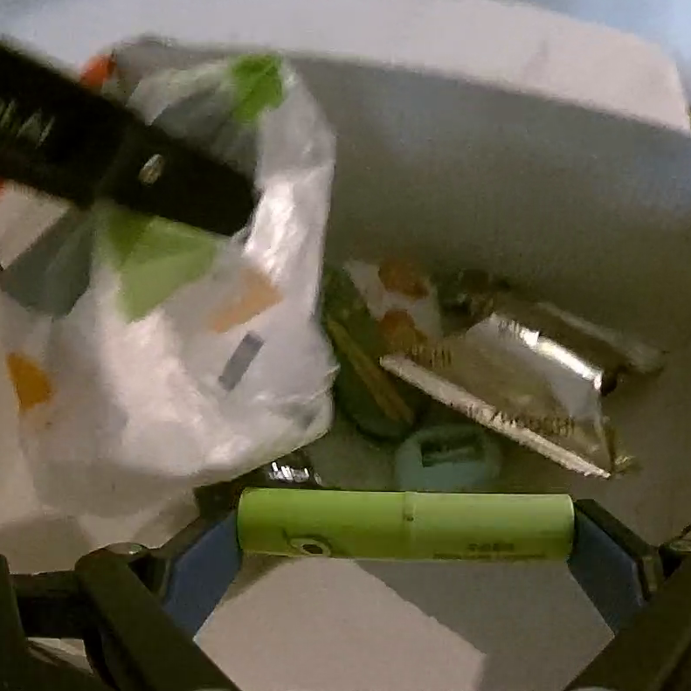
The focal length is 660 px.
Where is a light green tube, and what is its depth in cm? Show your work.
Location: (407, 522)
Opposite edges: (404, 560), (405, 491)
Size in the image = √((405 - 404)² + (560 - 491)²) = 69 px
Actual size ≈ 1.4 cm
Depth = focal length · actual size / size in the image = 660 · 1.4 / 69 = 13.4 cm
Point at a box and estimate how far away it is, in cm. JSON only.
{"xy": [586, 195], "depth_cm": 24.5}
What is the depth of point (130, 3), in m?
0.495
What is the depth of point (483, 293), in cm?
27.6
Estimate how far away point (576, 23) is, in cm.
47.5
